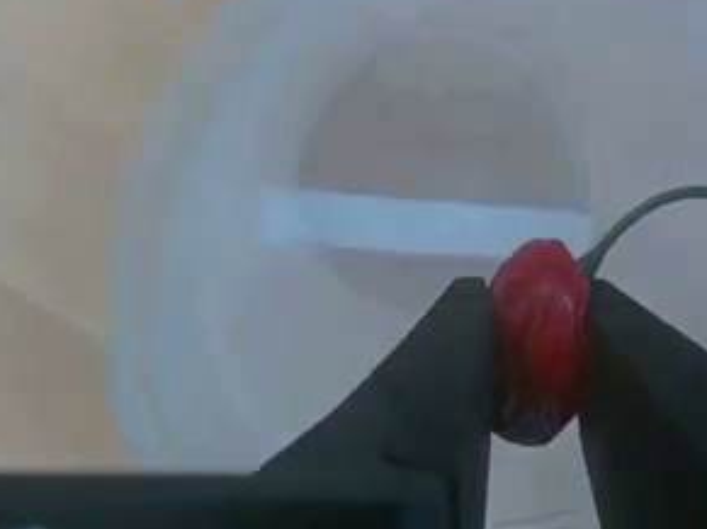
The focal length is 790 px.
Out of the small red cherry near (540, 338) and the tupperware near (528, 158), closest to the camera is the small red cherry.
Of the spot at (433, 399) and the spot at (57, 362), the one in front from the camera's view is the spot at (433, 399).
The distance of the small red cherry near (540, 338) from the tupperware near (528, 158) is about 8.1 cm.
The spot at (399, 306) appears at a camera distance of 16.9 cm.
